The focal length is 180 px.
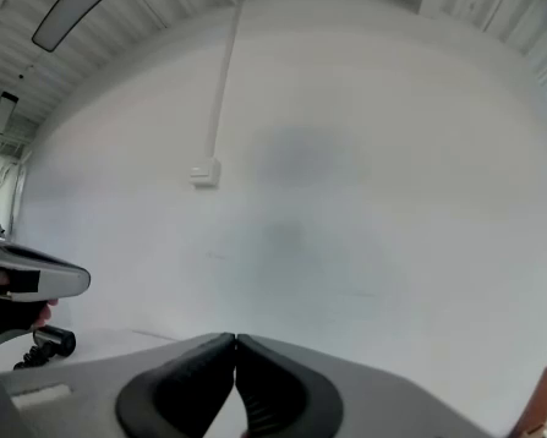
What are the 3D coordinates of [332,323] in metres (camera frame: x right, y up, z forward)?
(0.169, -0.278, 0.456)

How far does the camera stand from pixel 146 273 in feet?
1.838

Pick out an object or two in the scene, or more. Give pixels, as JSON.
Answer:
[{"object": "hair dryer", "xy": [50, 344]}]

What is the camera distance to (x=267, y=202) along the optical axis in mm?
542

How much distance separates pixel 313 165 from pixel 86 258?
3.663 feet

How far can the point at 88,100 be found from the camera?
90.6 cm

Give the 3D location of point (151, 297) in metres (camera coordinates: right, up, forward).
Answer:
(-0.443, -0.286, 0.541)

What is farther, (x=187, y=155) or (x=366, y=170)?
(x=187, y=155)

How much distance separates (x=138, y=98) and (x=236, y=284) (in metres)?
1.065

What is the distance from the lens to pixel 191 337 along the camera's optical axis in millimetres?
494

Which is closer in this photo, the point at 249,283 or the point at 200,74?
the point at 249,283

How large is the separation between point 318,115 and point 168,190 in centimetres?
57.2

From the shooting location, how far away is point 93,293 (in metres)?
0.590

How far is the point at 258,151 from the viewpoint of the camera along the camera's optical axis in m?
0.575

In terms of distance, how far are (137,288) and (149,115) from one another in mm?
782

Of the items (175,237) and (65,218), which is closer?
(175,237)

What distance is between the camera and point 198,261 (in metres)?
0.539

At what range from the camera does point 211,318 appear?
0.499 m
